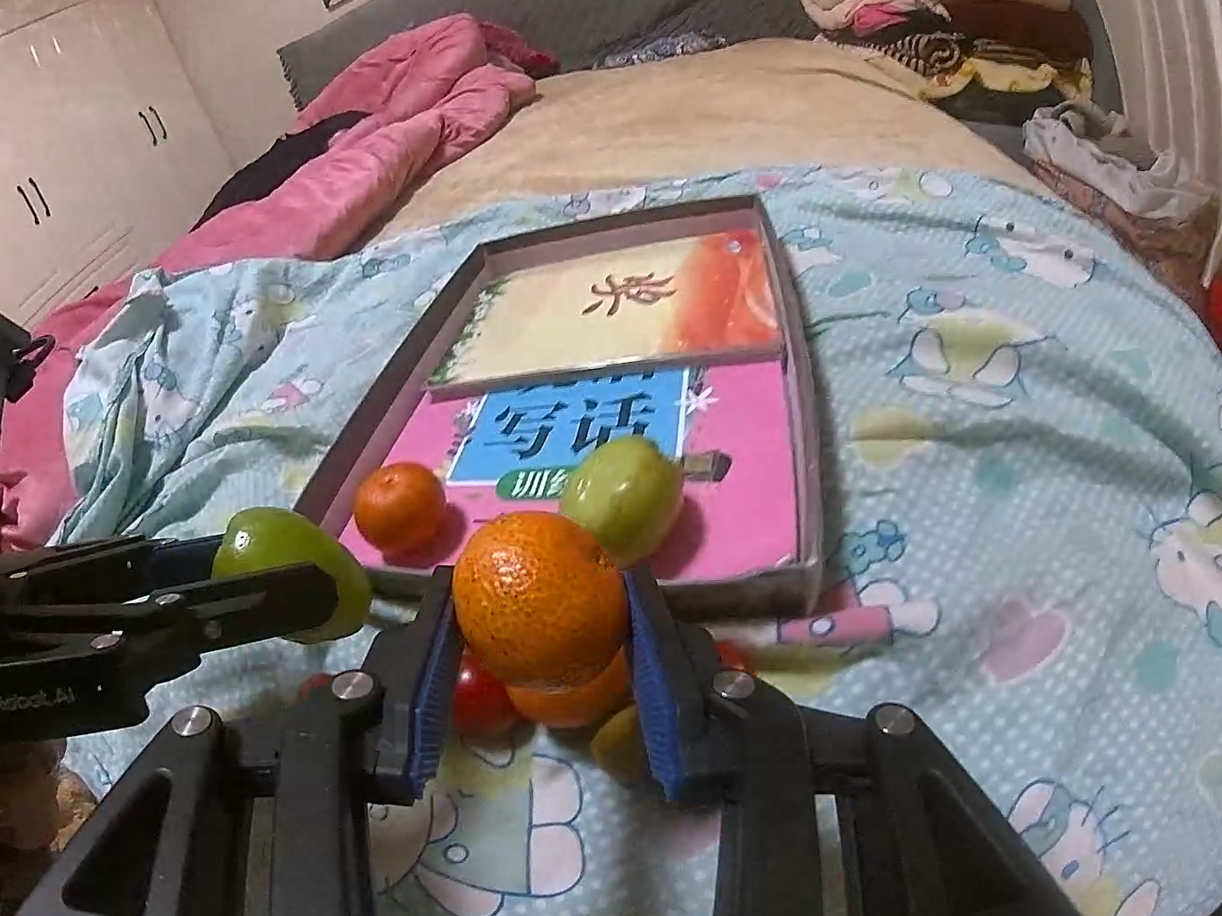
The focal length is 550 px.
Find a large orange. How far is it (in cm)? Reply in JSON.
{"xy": [539, 597], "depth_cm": 9.5}
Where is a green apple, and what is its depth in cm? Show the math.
Location: (623, 493)
Edge pixels: (586, 458), (668, 534)
Apparent span = √((668 - 586)² + (534 - 458)²) = 112 px
Physical span ≈ 3.9 cm
Distance from the camera = focal length × physical span / apparent span = 550 × 3.9 / 112 = 19.2 cm
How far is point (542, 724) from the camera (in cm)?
15.7
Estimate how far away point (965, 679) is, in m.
0.122
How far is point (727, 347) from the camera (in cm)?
25.8
